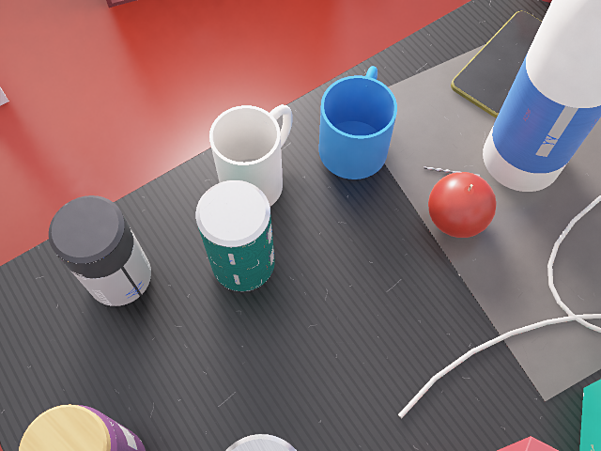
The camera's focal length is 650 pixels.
what depth is the mug near column 358, row 117 at
Spell it out.
seventy-four centimetres
Depth reading at the can near column 237, row 234? Spell it out.
fifty-six centimetres
Would you say the point at column 480, row 181 is behind the phone near column 497, row 64, depth-wise, from the camera's view? (Y/N)
N
Along the viewing direction, how far away is the point at column 240, row 221? Spell it out.
fifty-six centimetres
Let me check the distance from the phone near column 497, row 64 to the can near column 237, row 234. Spell it out.
forty-two centimetres
